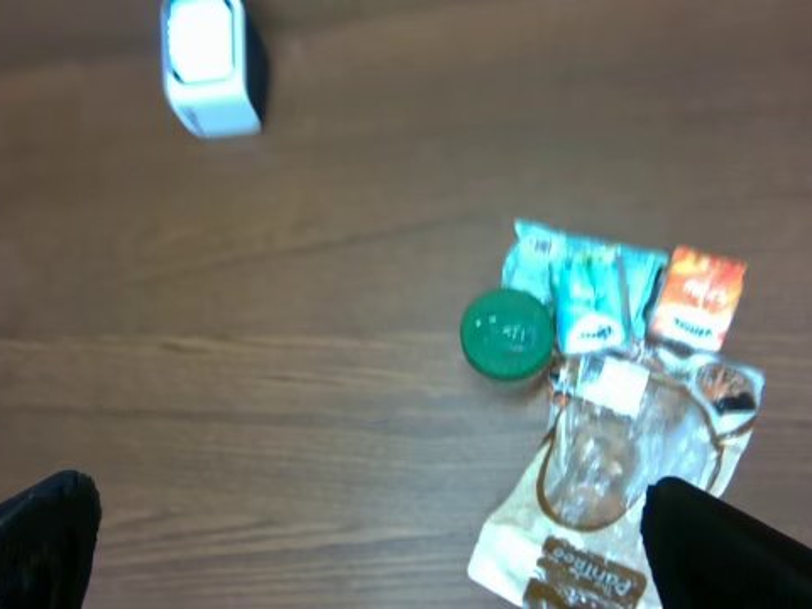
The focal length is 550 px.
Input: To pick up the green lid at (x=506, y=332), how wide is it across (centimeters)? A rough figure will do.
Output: 6 centimeters
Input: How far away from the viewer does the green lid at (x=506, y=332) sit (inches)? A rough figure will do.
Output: 15 inches
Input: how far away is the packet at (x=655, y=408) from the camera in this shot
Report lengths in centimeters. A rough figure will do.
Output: 41 centimeters
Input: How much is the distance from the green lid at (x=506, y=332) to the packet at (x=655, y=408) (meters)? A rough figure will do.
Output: 0.13 meters
